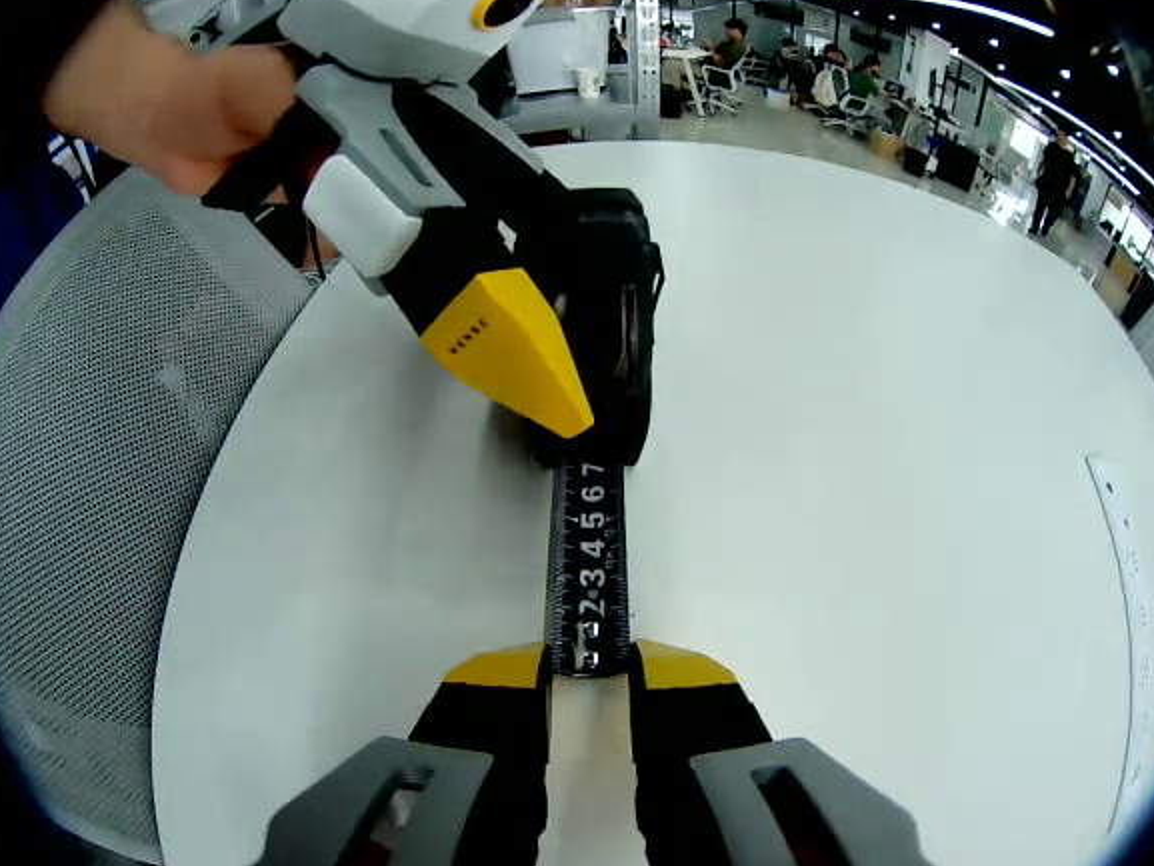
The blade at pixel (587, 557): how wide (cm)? About 2.2 cm, judging by the image.
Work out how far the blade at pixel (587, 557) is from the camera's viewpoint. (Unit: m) Roughly 0.123 m from the viewpoint.
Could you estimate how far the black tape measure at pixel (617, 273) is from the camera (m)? 0.119 m, roughly.
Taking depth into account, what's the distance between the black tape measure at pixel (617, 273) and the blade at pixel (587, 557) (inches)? Close to 3.3 in.
